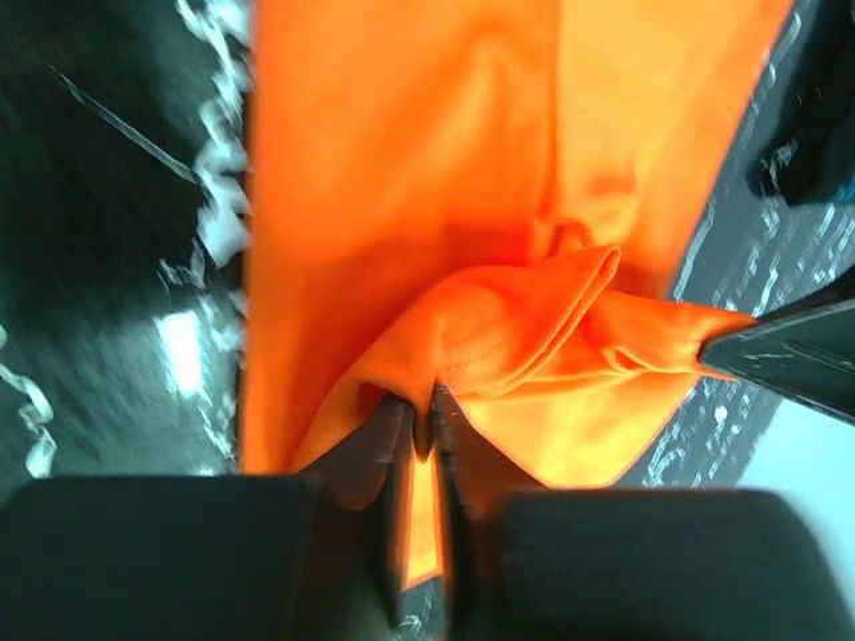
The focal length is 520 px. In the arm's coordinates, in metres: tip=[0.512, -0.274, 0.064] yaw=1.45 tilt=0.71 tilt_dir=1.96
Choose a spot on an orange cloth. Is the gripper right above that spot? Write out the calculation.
Orange cloth: at (485, 172)
Where the gripper would land: (364, 342)
Offset right in the image ≈ 0.054 m
Offset up in the image ≈ 0.047 m
Image right, in the arm's axes = (cos(yaw), sin(yaw)) = (cos(1.45), sin(1.45)) = (0.121, 0.993)
Image up, in the arm's axes = (-sin(yaw), cos(yaw)) = (-0.993, 0.121)
Move = offset right · image right + offset up · image up = 0.054 · (0.121, 0.993) + 0.047 · (-0.993, 0.121) = (-0.040, 0.059) m
Goal = tip + move = (0.512, -0.274) + (-0.040, 0.059) = (0.472, -0.215) m
Distance to move = √((-0.040)² + 0.059²) = 0.071 m
Lined up (within 0.02 m)? 0.071 ≥ 0.02, so no
